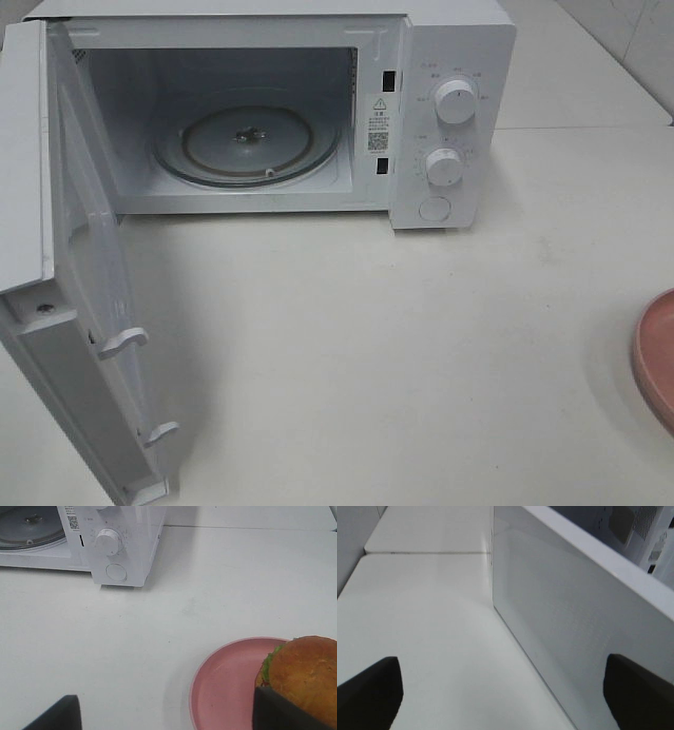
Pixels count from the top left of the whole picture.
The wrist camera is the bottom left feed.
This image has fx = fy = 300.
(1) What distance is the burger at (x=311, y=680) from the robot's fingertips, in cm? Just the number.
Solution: 22.6
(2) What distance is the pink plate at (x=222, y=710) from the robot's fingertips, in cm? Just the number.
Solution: 28.0
